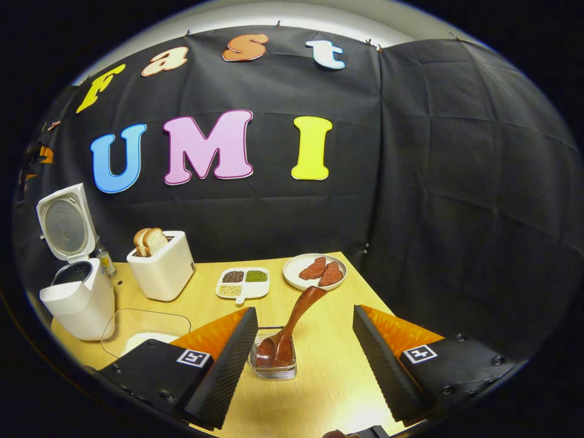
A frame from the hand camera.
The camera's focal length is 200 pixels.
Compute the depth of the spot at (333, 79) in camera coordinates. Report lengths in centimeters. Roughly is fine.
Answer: Approximately 69cm.
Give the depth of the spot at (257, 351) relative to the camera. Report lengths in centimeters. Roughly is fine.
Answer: Approximately 26cm.
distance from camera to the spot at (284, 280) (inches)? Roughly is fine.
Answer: Approximately 22in.
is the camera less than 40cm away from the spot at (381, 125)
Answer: No.
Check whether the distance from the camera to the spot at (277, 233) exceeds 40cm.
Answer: Yes.
